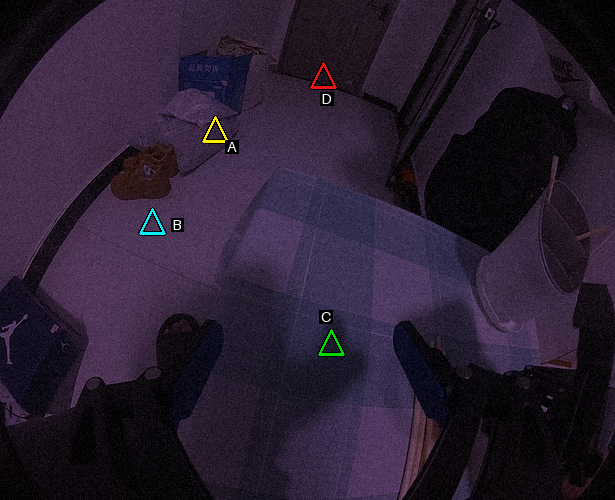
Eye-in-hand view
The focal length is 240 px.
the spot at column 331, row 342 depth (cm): 17
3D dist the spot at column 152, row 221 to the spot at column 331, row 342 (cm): 72
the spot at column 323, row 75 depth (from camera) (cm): 174
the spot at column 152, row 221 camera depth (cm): 63
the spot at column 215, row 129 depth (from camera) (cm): 79
